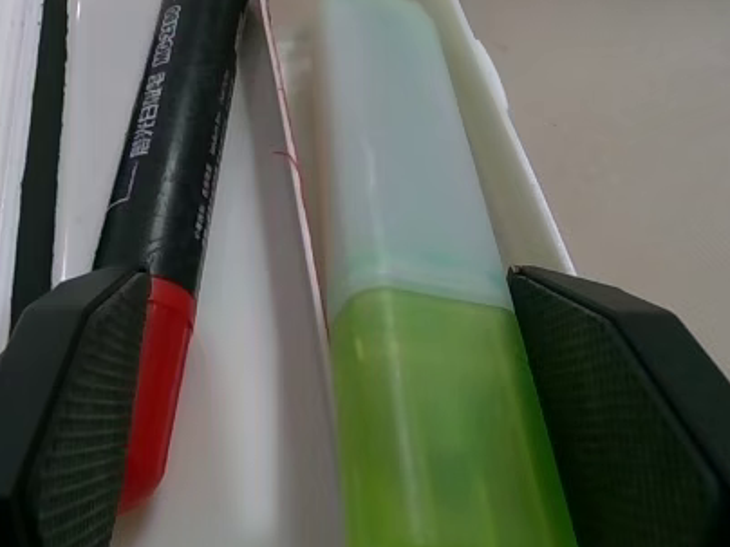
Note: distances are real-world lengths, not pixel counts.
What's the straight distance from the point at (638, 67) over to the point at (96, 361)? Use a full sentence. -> From the point at (638, 67) to the point at (96, 361) it is 0.124 meters.
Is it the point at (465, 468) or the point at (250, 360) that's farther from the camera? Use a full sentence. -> Between the point at (465, 468) and the point at (250, 360), the more distant from the lens is the point at (250, 360).
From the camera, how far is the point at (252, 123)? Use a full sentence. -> The distance from the camera to the point at (252, 123) is 0.145 meters.
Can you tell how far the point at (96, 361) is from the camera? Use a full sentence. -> Looking through the camera, the point at (96, 361) is about 0.073 meters away.
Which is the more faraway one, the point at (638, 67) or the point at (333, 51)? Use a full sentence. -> When the point at (638, 67) and the point at (333, 51) are compared by camera distance, the farther is the point at (638, 67).
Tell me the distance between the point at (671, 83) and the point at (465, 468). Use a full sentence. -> In the real scene, the point at (671, 83) and the point at (465, 468) are separated by 0.100 meters, point to point.
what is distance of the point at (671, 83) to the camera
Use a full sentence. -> The point at (671, 83) lies at roughly 0.147 meters from the camera.
